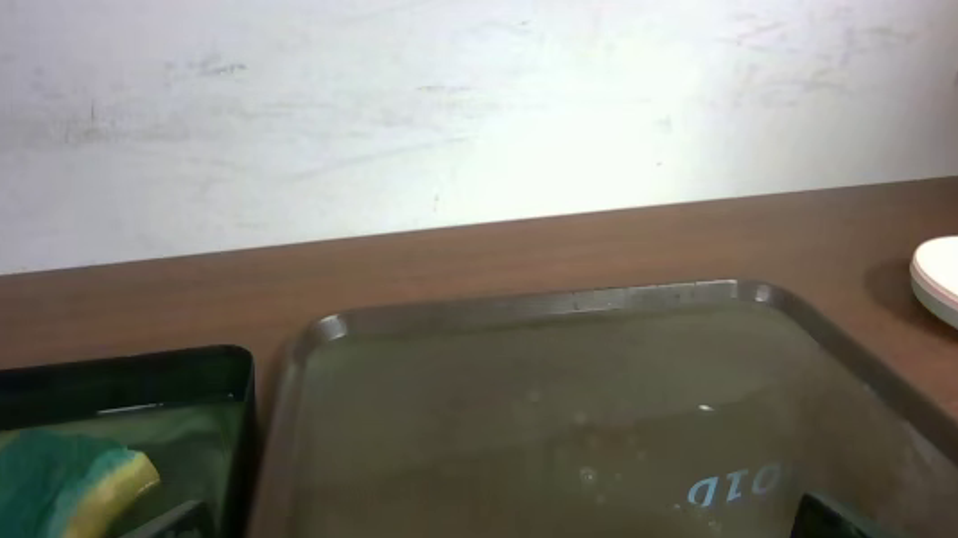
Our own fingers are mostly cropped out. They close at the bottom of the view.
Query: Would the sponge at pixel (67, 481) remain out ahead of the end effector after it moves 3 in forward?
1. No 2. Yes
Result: 2
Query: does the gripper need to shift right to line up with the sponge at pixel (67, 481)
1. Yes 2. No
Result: 2
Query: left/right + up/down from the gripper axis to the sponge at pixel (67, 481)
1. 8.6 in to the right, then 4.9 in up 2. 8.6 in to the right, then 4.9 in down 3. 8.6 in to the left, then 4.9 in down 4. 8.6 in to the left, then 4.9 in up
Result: 3
